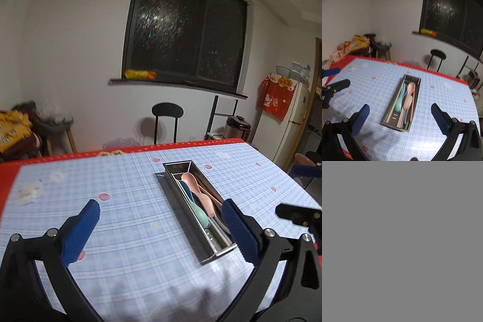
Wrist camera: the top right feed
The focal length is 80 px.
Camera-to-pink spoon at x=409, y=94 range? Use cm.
35 centimetres

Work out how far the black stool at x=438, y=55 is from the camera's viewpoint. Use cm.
96 centimetres

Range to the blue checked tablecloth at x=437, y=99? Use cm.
37 centimetres

